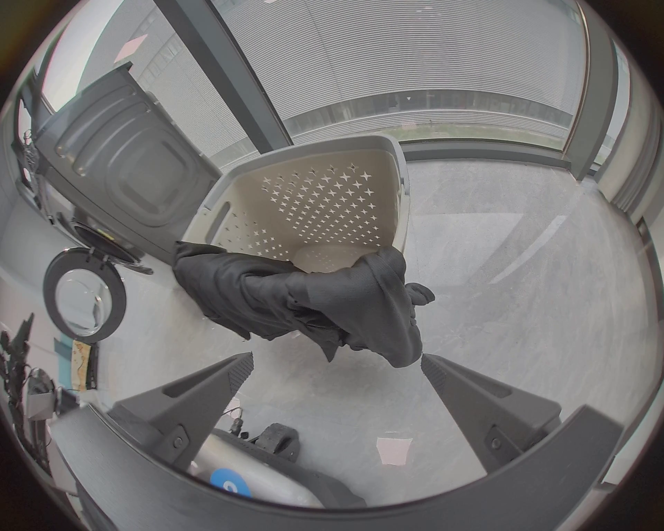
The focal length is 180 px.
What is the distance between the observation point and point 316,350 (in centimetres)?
47.4

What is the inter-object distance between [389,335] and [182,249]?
1.098 feet

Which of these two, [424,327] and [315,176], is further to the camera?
[424,327]

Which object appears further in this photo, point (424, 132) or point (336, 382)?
point (424, 132)

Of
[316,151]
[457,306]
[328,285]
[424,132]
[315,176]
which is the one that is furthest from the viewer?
[424,132]

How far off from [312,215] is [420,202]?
0.395 metres

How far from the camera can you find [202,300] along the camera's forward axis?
0.244 meters

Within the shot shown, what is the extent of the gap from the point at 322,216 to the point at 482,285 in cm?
47.8

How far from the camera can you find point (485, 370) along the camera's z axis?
1.034 feet

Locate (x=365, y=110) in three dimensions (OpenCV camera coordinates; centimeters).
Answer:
(12.8, -62.1, 57.2)

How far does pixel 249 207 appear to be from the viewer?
0.419m

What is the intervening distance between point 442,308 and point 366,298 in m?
0.393

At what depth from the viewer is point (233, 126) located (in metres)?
0.631

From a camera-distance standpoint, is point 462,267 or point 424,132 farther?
point 424,132

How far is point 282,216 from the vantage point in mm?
492

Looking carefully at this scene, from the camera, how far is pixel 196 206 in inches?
19.52

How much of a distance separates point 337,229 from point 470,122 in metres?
0.764

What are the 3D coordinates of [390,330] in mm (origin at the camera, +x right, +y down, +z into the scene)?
(54, 62, 160)

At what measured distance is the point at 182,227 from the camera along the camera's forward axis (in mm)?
451

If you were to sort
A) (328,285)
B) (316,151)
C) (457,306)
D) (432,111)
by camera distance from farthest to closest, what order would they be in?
(432,111) > (457,306) > (316,151) > (328,285)

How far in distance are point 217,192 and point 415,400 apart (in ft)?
2.189

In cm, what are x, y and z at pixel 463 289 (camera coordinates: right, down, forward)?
(35.2, 6.6, 41.9)

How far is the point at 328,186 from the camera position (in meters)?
0.367
